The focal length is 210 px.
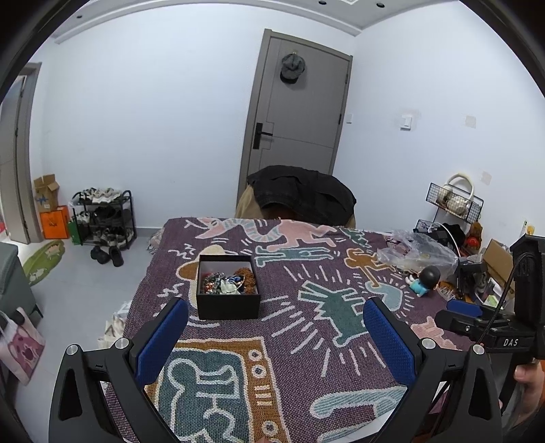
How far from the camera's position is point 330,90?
5.099ft

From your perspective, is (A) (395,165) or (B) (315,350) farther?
(A) (395,165)

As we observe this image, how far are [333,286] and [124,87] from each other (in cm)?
210.1

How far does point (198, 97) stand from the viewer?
4.488 feet

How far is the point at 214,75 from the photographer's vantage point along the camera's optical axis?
51.29 inches

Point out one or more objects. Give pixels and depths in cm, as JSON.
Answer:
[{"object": "door", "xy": [300, 112], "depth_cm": 162.2}]

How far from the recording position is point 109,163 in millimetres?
1381

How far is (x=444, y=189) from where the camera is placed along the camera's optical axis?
71.9 cm

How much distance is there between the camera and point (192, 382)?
217 mm

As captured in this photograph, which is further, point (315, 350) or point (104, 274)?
point (104, 274)

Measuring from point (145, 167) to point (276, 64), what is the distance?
1446mm

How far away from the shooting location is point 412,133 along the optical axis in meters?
0.97

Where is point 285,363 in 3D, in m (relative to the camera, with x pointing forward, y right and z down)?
(0.274, 0.016, 0.189)

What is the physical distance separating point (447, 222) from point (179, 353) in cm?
116.9

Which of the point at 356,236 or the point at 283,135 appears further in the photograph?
the point at 283,135

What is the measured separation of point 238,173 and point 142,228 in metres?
1.09

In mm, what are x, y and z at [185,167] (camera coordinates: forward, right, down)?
(1633, -770, -602)

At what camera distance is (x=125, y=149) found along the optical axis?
1.38m
